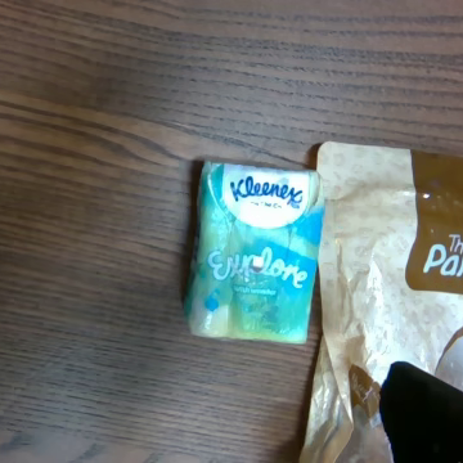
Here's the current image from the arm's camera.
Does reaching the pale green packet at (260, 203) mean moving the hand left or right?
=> Right, judging by the image.
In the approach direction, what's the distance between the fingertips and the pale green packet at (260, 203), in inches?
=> About 3.4 in along the axis.
